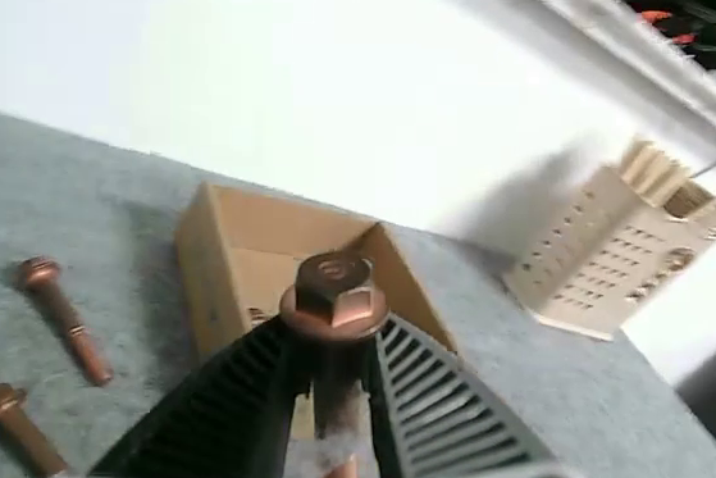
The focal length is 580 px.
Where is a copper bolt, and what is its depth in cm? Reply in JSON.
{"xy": [333, 295], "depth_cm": 10.9}
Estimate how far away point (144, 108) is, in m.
0.423
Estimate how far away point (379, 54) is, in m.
0.456
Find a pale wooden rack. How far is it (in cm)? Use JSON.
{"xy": [611, 250], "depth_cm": 53.7}
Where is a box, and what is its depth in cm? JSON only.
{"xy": [217, 273], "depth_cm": 32.5}
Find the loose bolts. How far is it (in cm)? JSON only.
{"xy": [17, 424], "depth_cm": 23.4}
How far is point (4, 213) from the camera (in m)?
0.336
